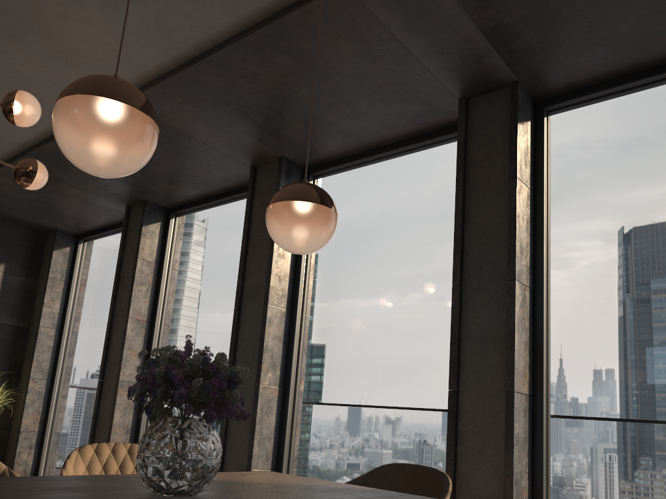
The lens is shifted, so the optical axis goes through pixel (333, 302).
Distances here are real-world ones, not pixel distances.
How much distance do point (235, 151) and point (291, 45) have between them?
147 centimetres

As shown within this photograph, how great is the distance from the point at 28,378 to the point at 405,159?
510cm

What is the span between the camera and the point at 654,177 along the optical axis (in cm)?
304

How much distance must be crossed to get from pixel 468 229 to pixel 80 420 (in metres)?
4.90

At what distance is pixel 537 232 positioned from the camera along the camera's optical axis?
3.35 metres

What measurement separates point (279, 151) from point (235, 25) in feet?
4.56

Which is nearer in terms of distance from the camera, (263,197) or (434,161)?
(434,161)

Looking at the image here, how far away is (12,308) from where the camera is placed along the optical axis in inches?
268

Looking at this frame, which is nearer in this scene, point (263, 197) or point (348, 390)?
point (348, 390)

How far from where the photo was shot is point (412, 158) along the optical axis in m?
4.11

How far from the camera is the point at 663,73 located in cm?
309

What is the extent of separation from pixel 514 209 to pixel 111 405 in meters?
4.12

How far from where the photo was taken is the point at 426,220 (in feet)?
12.8

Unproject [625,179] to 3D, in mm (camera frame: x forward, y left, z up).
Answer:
(3138, -1597, 670)

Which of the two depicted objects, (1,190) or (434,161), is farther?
(1,190)

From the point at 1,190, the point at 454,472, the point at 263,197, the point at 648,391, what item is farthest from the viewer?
the point at 1,190

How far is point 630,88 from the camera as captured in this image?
127 inches

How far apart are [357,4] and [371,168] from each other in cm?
157

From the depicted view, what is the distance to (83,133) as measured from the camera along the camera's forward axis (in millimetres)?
1277

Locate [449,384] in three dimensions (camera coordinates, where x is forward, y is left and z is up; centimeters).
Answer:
(323, -65, -46)

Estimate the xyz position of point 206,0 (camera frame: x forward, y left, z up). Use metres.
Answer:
(2.97, 0.65, 1.56)

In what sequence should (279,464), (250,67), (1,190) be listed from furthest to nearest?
1. (1,190)
2. (279,464)
3. (250,67)

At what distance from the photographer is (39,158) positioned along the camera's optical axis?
497 centimetres
